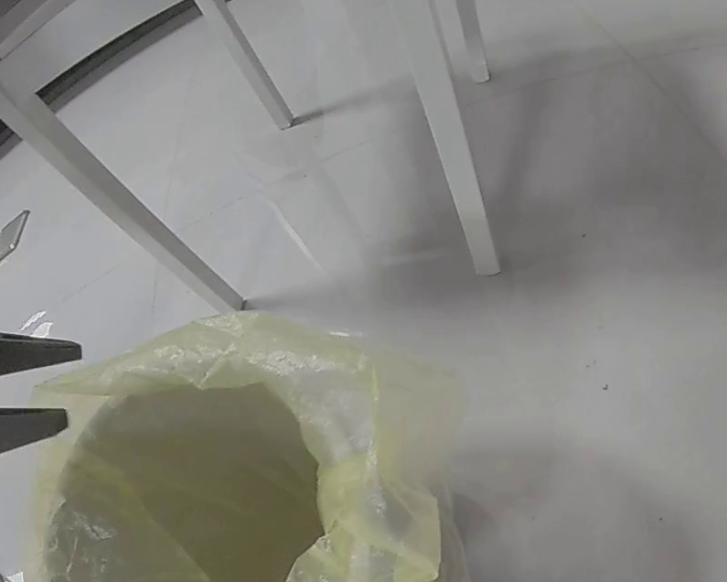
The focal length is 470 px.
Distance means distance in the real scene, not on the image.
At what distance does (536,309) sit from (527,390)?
9.0 cm

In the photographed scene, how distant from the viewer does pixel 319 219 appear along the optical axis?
66.8cm

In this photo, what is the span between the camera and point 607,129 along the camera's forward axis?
57.0cm

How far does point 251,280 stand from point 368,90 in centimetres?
38.8

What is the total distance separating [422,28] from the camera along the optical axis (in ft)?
0.999

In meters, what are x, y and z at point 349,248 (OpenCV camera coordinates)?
(-0.018, -0.054, 0.615)

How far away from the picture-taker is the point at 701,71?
0.577 metres

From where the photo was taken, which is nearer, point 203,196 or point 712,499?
point 712,499

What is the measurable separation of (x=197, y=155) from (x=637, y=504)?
916mm

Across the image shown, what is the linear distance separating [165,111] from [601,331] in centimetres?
108.8

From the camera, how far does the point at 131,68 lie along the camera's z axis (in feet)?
4.806

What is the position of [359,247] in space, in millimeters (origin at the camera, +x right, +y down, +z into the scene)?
(-5, -54, 608)

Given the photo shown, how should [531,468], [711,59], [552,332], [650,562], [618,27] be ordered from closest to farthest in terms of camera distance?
[650,562] < [531,468] < [552,332] < [711,59] < [618,27]

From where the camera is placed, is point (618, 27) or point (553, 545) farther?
point (618, 27)

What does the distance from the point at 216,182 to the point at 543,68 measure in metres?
0.556

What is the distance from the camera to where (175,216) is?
32.77 inches

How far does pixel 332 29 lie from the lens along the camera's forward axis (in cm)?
101.2

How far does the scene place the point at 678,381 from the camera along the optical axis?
36.6 centimetres

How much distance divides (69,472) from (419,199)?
19.05 inches

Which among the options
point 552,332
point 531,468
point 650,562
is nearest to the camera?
point 650,562

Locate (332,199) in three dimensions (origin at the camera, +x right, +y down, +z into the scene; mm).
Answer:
(-45, -126, 681)

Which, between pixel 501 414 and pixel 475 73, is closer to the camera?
pixel 501 414

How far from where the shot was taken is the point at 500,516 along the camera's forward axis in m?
0.369
